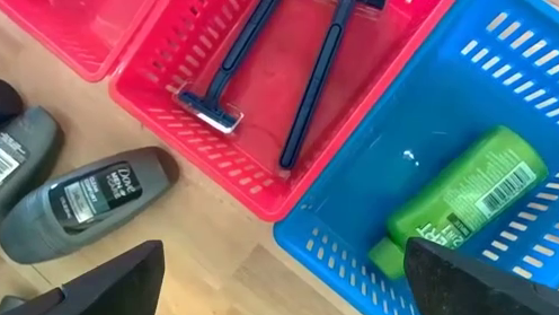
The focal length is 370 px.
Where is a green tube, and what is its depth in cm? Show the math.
Position in the image: (463, 199)
Opposite edges: (376, 266), (529, 145)
Size in the image = √((529 − 376)² + (266 − 145)²) = 195 px
True size ≈ 9.9 cm
Depth = focal length × true size ÷ size in the image = 370 × 9.9 ÷ 195 = 18.8 cm
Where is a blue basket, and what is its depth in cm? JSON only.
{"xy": [531, 87], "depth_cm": 19.2}
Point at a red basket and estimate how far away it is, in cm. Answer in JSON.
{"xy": [237, 193], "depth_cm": 18.0}
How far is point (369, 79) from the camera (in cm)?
21.2
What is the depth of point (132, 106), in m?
0.19
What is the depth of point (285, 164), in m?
0.22
